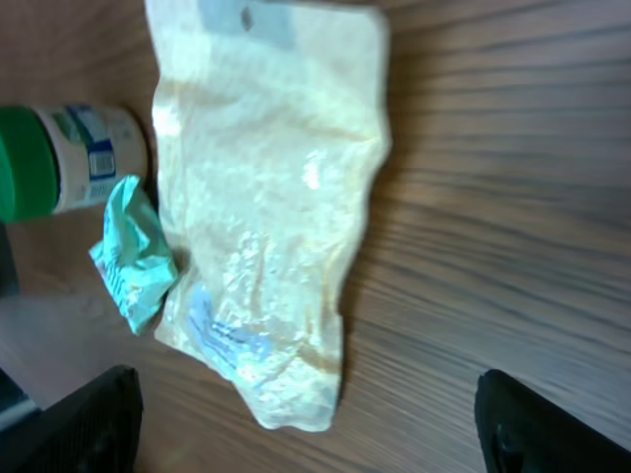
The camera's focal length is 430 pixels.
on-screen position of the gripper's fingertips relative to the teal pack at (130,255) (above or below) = Below.
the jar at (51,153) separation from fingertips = 8.6 in.
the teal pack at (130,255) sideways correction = Left by 4.8 in.
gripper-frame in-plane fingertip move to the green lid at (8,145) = Left by 6.4 in, up by 0.9 in.
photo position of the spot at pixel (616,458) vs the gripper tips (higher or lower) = Lower.
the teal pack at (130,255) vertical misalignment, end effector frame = Down by 2.1 in.
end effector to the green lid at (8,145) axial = 5.8 in.
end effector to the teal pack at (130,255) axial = 6.7 in.
